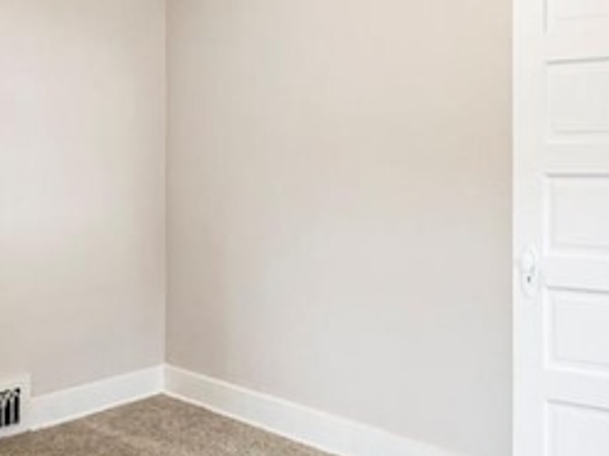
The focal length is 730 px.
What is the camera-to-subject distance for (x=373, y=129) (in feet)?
10.5

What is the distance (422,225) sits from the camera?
119 inches

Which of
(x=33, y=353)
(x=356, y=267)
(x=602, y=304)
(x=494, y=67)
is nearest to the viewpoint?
(x=602, y=304)

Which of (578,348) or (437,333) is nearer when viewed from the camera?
(578,348)

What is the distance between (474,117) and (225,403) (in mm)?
2092

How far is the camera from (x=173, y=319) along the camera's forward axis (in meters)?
4.35

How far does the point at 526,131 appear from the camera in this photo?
2.44m

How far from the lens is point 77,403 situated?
13.3 ft

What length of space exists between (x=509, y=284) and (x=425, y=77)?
0.91 m

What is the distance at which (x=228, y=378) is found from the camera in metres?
4.01

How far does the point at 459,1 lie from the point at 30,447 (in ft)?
9.09

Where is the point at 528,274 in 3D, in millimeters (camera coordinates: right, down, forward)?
(779, 160, 2465)

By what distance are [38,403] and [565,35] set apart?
3.06m

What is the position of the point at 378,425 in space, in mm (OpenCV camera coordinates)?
(338, 845, 3243)

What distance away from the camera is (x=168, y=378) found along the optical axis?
4.38m

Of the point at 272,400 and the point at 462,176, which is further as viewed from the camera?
the point at 272,400

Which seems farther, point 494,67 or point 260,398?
point 260,398

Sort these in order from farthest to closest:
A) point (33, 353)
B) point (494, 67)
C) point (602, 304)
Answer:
point (33, 353) > point (494, 67) > point (602, 304)

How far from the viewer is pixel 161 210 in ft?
14.2

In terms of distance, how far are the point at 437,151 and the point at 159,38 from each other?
2027 millimetres

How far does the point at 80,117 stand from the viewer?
3.96 m

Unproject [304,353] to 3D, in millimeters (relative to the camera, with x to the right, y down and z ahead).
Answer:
(22, 586, 3577)

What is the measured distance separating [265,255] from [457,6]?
159cm
